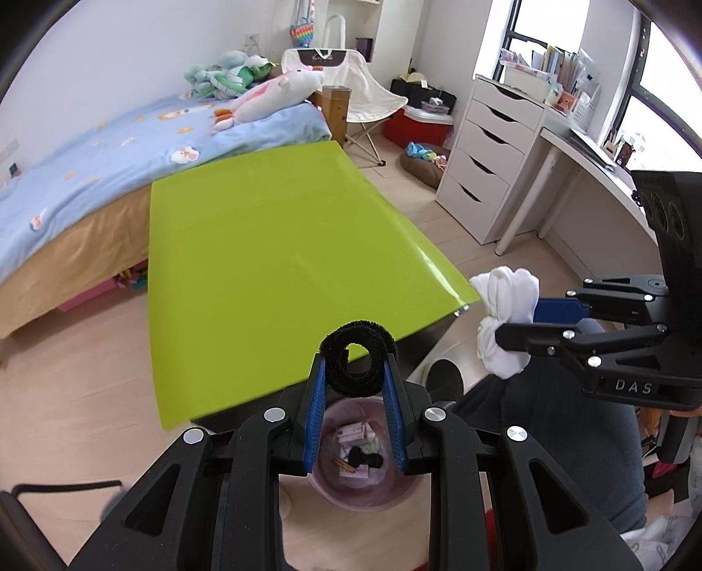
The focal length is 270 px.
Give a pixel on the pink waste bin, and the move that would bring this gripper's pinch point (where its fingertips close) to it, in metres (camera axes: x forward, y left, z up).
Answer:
(363, 484), offset (0.367, -0.021, -0.379)

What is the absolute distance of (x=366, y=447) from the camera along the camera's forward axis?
1.823ft

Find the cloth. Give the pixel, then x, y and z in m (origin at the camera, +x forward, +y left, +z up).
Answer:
[505,320], at (0.147, -0.092, -0.014)

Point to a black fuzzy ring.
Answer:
(357, 358)

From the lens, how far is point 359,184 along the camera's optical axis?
1.778ft

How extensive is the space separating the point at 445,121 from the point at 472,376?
5.243 ft

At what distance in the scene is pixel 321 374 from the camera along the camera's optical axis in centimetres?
10.4

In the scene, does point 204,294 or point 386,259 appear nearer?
point 204,294

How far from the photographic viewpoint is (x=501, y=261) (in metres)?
1.064

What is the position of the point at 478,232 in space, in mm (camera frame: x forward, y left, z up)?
(1098, -554, 294)

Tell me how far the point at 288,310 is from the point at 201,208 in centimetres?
30.0

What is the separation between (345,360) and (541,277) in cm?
129.0

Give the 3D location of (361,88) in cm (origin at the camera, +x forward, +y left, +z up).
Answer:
(123.4, -4.2, 122.7)

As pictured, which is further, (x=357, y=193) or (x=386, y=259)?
(x=357, y=193)

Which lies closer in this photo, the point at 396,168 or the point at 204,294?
the point at 204,294

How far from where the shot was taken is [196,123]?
0.710m

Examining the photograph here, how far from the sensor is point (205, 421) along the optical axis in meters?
0.247

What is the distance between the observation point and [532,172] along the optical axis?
804 mm

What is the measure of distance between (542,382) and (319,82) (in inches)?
35.52

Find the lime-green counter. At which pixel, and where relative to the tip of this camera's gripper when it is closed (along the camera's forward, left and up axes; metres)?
[264,264], offset (0.240, 0.129, 0.082)

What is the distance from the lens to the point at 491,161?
34.73 inches
